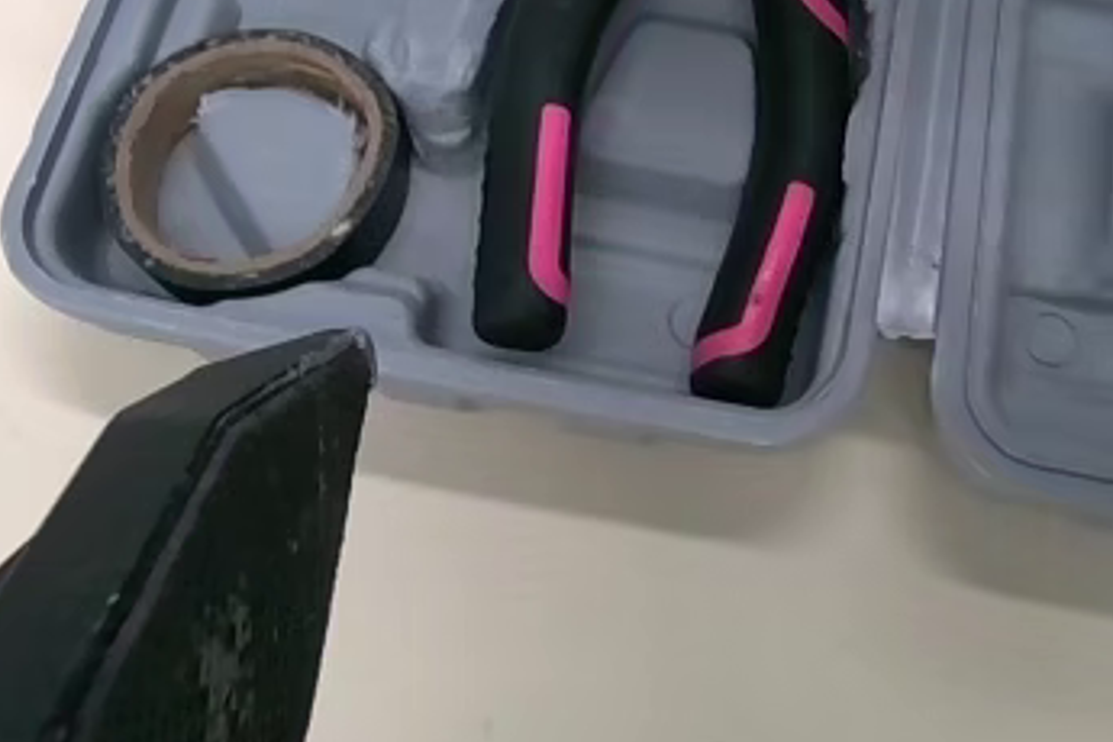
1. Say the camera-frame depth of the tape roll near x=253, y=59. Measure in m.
0.186 m.
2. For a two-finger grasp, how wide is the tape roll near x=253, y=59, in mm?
42 mm.
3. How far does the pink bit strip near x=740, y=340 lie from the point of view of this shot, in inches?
6.5 in.
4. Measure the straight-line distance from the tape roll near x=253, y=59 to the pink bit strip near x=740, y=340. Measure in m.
0.083 m.
